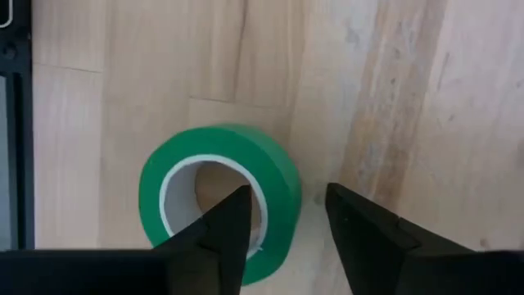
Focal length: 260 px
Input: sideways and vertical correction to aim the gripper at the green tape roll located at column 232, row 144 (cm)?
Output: 2.0 centimetres to the left, 2.8 centimetres up
